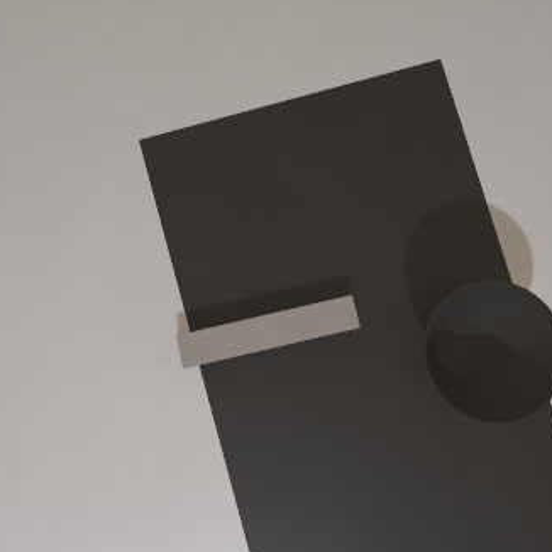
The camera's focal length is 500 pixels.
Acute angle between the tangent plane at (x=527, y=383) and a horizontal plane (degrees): 63°
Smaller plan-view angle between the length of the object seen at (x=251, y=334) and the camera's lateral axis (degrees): 13°
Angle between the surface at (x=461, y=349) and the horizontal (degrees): 0°
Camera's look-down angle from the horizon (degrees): 84°
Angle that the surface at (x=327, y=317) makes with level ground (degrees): 0°
